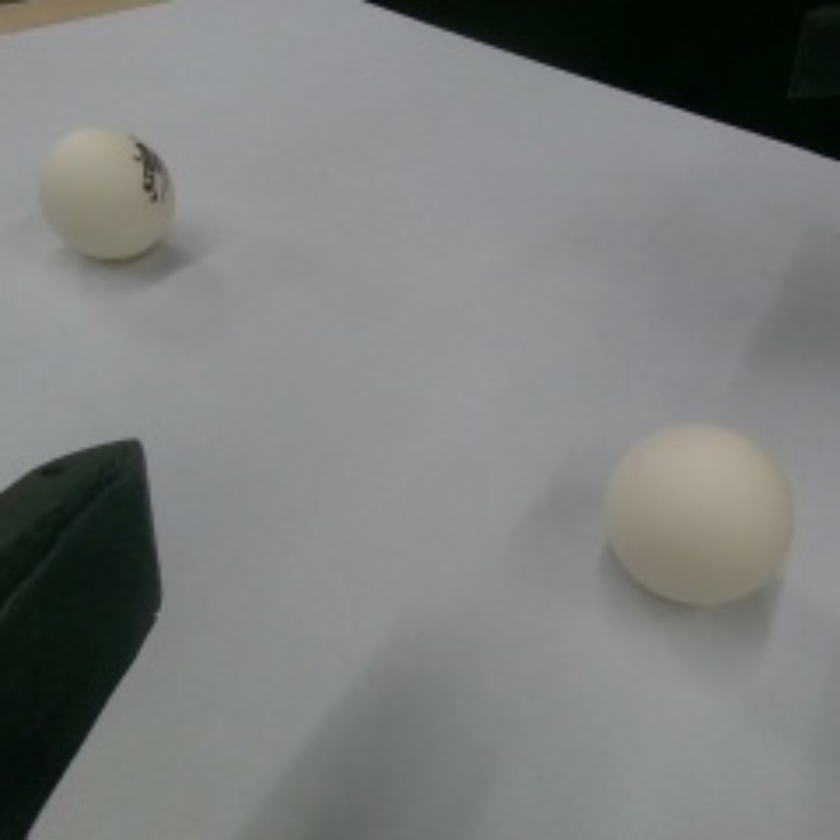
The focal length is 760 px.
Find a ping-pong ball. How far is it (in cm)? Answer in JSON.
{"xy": [698, 502], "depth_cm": 15.3}
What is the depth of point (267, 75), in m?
0.38
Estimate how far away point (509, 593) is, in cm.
17.2
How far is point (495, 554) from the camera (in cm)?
18.0
